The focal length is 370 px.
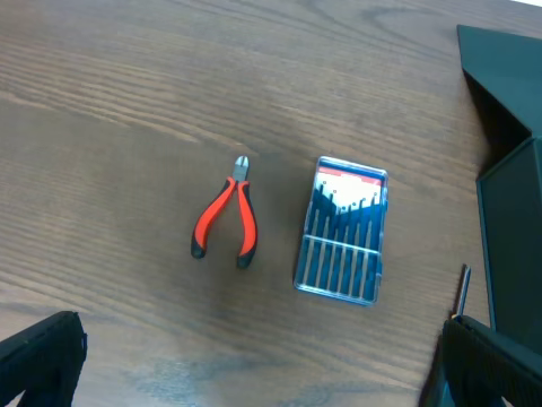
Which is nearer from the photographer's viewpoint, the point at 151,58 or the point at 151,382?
the point at 151,382

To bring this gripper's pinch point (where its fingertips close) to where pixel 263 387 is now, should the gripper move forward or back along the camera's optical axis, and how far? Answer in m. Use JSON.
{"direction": "forward", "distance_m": 0.186}

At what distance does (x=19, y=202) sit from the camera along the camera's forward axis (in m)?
0.327

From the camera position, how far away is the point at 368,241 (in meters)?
0.331

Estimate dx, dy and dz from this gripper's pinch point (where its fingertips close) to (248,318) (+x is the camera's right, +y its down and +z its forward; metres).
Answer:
(-0.016, 0.061, 0.207)

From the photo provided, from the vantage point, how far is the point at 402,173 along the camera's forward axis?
1.237 feet

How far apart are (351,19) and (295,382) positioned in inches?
16.79

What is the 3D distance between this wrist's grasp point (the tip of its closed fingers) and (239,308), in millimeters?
218

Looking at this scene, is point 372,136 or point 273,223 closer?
point 273,223

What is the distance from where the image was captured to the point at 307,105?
0.404 metres

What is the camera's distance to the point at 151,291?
0.305 m

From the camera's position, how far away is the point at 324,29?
1.503 ft

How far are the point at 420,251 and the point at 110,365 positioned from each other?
0.282m

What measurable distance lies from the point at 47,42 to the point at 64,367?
0.445 metres

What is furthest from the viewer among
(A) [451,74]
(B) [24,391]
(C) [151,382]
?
(A) [451,74]

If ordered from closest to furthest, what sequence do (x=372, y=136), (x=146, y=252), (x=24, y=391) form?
(x=24, y=391) < (x=146, y=252) < (x=372, y=136)

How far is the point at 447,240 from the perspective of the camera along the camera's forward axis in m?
0.349

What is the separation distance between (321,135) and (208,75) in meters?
0.144

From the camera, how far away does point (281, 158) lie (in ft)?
1.219

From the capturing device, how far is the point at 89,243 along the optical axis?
1.039ft

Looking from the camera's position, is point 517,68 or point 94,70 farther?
point 517,68

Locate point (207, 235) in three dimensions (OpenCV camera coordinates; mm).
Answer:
(-57, 29, 326)

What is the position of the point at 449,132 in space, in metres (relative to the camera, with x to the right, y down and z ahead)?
(0.197, -0.078, 0.405)

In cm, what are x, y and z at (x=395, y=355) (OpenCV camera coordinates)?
(10.2, 12.4, 30.0)

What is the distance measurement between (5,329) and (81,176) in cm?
14.2

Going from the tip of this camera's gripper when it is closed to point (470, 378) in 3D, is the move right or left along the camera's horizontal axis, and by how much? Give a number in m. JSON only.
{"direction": "right", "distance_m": 0.049}

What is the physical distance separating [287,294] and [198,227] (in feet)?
0.316
